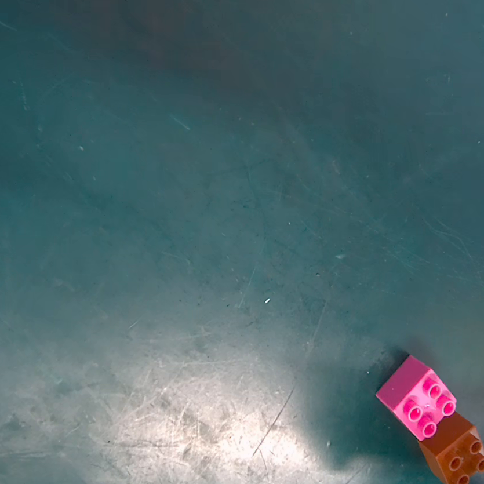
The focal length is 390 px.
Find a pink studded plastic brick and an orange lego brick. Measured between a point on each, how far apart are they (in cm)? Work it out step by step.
Pink studded plastic brick: pixel (413, 393), depth ≈ 21.7 cm
Orange lego brick: pixel (452, 448), depth ≈ 23.4 cm
Gap across the image ≈ 4.7 cm
Depth gap = 23.4 - 21.7 = 1.7 cm
Straight-line distance = sqrt(gap across the image^2 + depth gap^2) = sqrt(4.7^2 + 1.7^2) = 5.0 cm
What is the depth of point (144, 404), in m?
0.194
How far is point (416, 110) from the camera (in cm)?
19.8
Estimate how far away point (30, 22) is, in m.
0.146
